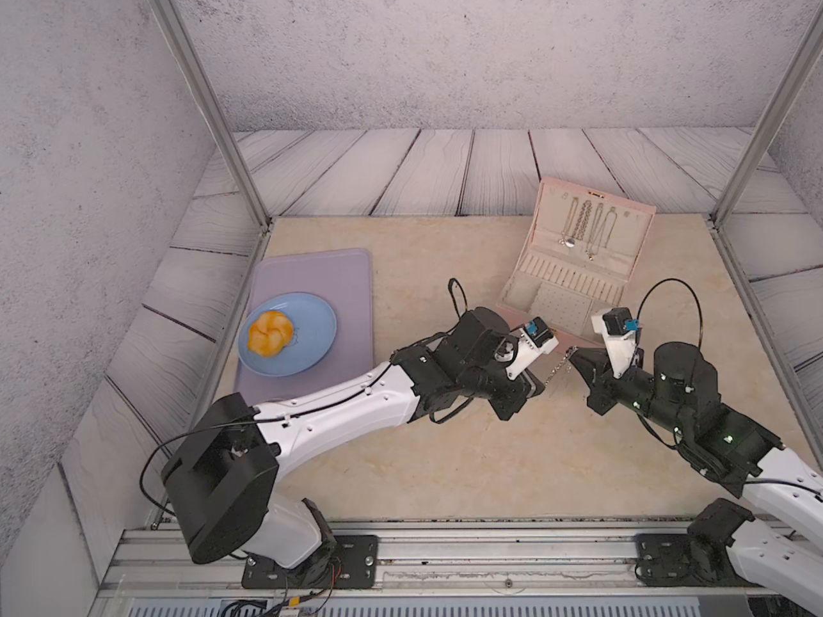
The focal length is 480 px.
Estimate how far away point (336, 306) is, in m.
1.046
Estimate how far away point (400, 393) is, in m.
0.551
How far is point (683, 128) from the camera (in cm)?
107.9
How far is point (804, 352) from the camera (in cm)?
96.8
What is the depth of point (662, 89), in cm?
100.7
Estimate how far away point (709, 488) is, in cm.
82.0
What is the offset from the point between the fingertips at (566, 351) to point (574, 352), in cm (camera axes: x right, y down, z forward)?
0.8, -0.1, -1.8
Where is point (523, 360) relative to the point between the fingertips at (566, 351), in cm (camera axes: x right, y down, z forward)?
-7.4, 0.2, -5.7
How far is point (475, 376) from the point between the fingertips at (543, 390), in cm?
16.5
